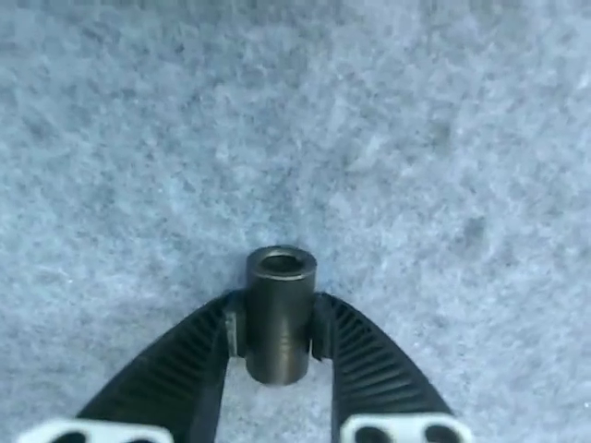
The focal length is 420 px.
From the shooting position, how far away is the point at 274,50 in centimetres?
10.2

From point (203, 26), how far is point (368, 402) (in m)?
0.092

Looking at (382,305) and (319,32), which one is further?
(382,305)

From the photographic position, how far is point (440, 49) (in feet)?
0.336

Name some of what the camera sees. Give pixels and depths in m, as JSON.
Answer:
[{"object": "black sleeve", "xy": [280, 277], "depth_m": 0.107}]

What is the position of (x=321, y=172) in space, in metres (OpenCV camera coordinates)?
(0.005, -0.014, 0.115)

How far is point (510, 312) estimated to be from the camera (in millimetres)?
133

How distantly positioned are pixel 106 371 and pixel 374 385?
103mm

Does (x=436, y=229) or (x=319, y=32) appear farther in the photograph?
(x=436, y=229)

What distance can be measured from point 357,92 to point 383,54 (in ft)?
0.035

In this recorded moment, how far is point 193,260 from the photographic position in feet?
0.415

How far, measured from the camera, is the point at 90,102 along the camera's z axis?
4.22 inches

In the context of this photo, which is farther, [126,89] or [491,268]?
[491,268]

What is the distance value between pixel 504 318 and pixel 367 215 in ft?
0.191

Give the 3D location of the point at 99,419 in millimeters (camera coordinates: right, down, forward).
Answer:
(-36, 36, 75)

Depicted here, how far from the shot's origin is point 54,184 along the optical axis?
0.116 m

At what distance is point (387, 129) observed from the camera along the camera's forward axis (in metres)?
0.110

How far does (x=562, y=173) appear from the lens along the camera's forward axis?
0.376 ft
